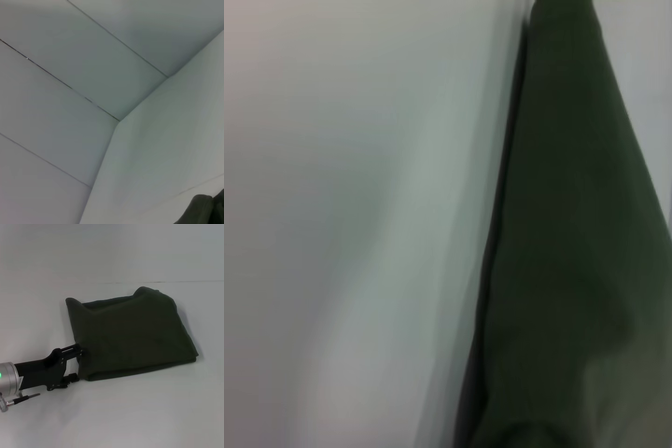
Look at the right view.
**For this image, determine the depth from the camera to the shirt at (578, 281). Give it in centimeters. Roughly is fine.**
It's roughly 22 cm from the lens.

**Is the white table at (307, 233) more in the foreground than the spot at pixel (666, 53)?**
Yes

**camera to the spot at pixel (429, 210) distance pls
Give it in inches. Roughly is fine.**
About 7 in from the camera.

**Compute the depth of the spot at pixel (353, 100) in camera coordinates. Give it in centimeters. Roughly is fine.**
Depth: 15 cm.

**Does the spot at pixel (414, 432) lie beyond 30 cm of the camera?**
No

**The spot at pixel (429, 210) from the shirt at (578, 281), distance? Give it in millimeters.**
They're about 68 mm apart.

